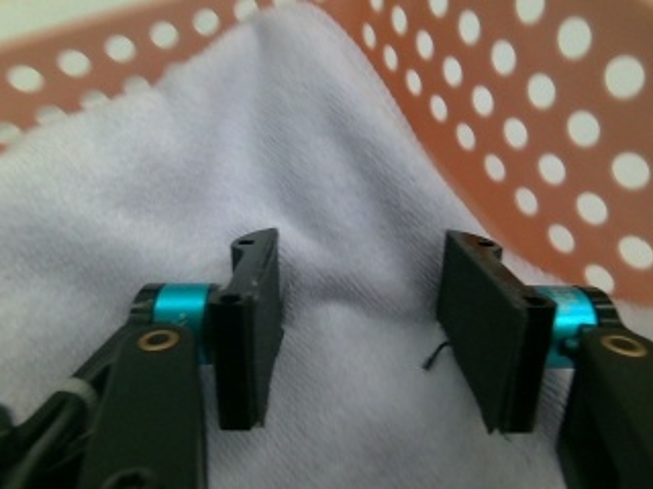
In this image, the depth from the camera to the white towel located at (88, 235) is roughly 4.3 in.
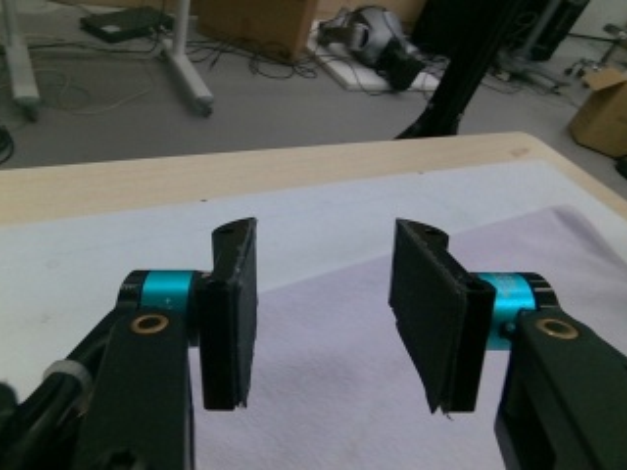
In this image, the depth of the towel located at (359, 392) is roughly 8.1 in.
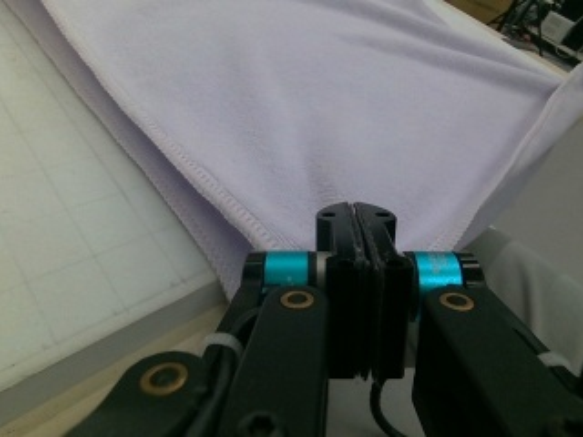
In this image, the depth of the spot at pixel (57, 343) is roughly 4.5 in.
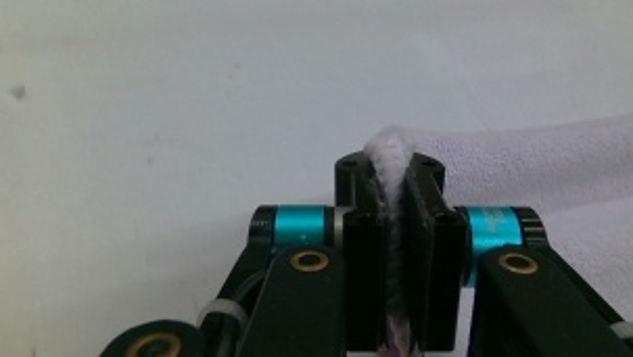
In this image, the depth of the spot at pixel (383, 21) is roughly 9.7 in.
